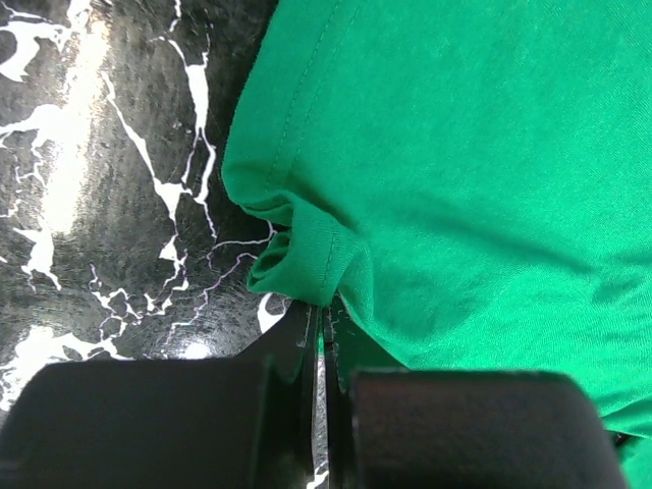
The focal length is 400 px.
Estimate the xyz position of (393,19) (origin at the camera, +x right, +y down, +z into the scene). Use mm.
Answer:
(19, -65, 113)

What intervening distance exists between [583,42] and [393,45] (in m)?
0.068

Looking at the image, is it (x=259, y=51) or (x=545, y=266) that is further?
(x=545, y=266)

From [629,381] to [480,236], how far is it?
0.432ft

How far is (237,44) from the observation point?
0.107 m

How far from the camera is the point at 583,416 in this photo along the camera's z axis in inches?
1.24

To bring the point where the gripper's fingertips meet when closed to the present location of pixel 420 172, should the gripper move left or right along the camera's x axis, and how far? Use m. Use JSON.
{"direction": "right", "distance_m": 0.034}

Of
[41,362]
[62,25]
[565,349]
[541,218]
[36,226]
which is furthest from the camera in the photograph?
[565,349]

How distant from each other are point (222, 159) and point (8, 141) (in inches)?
2.15

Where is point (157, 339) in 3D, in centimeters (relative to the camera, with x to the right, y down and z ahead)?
(-6.3, 3.4, 14.5)

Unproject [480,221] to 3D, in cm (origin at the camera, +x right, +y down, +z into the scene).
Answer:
(6.0, -1.1, 15.6)

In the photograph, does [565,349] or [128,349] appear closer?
[128,349]

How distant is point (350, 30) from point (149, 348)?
0.418ft

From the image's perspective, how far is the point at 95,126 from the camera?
4.21 inches

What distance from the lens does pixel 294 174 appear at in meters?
0.128

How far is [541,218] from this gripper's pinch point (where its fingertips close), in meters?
0.097

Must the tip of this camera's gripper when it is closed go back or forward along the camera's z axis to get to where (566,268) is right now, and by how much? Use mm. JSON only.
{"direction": "forward", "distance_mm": 30}

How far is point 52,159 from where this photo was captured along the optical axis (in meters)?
0.108

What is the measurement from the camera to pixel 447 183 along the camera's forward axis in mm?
144

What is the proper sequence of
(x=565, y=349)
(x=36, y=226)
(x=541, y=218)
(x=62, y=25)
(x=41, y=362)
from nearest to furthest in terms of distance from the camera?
(x=62, y=25) < (x=36, y=226) < (x=41, y=362) < (x=541, y=218) < (x=565, y=349)

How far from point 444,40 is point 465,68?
0.012 metres

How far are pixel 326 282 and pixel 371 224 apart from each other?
2.7 centimetres

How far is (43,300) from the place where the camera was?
4.97 inches

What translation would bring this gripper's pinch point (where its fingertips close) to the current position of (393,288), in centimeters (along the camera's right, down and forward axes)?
(2.9, -0.3, 1.2)

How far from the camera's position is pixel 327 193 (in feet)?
0.438

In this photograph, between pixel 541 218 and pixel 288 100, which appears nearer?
pixel 288 100

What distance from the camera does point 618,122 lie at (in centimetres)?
15.1
